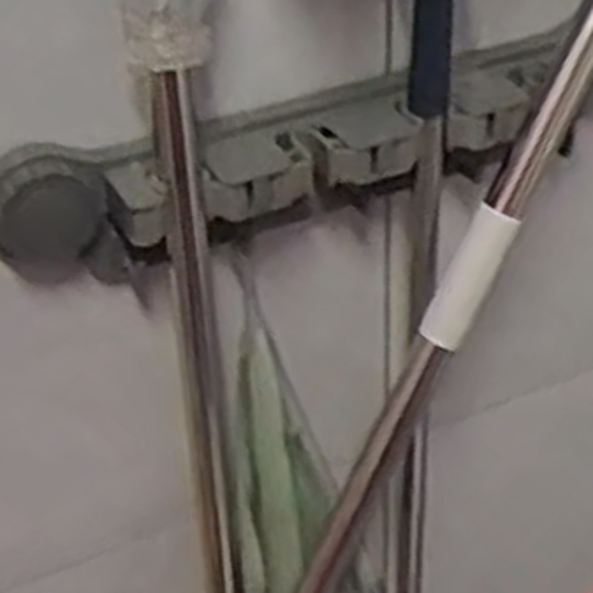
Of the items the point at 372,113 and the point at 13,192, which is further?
the point at 372,113

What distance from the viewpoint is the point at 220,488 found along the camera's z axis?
84.6cm

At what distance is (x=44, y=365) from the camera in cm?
78.1

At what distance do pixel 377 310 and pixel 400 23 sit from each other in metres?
0.213

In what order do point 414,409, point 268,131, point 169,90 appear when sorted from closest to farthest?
point 169,90, point 268,131, point 414,409

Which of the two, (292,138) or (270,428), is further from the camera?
(270,428)

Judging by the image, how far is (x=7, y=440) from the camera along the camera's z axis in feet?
2.651

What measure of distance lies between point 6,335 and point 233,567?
9.51 inches

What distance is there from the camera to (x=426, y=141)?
744 mm

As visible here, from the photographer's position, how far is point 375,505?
0.834 m

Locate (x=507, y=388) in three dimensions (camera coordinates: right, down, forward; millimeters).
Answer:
(159, 69, 960)

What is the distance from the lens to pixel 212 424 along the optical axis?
0.818 m

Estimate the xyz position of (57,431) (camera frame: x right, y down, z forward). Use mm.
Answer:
(-156, 88, 824)

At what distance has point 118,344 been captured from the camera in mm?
802

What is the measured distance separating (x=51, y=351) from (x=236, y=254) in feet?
0.423

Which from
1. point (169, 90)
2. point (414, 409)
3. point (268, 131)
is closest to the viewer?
point (169, 90)

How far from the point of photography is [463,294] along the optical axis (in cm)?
76.3

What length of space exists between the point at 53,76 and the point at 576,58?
12.42 inches

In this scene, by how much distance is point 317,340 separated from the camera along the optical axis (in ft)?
2.852

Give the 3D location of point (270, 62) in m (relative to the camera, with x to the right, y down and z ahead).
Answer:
(-0.015, -0.131, 0.710)

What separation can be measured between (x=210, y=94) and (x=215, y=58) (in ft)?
0.074

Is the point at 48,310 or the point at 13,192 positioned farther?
the point at 48,310

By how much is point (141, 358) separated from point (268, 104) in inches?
7.64
